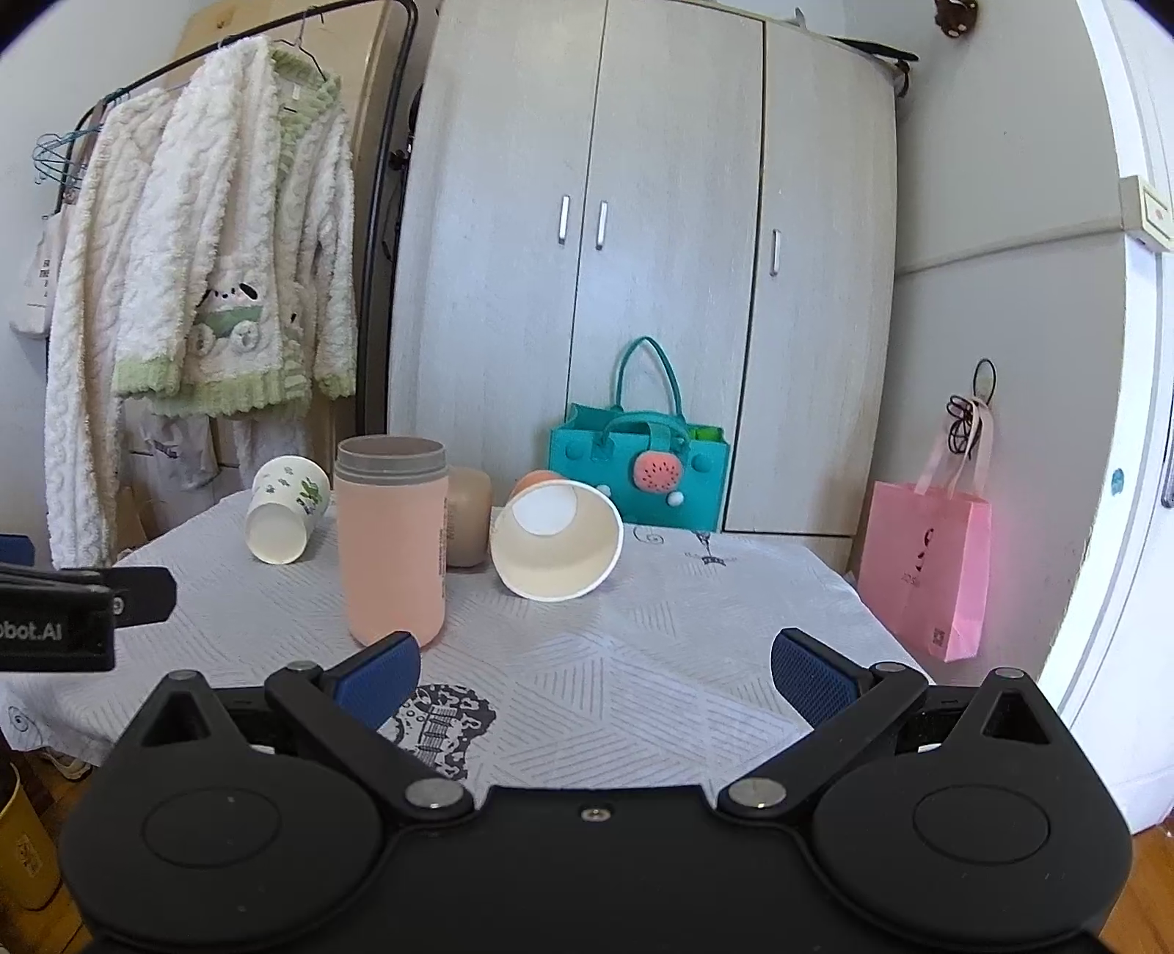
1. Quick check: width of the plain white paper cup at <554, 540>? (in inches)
approx. 3.4 inches
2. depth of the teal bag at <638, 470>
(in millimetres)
approx. 829 millimetres
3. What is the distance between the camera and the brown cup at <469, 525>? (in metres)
approx. 0.366 metres
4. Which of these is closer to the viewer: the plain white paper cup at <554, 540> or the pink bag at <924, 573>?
the plain white paper cup
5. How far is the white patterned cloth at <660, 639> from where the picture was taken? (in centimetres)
approx. 32.5 centimetres
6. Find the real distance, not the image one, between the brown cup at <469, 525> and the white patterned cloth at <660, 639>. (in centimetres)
approx. 14.7 centimetres
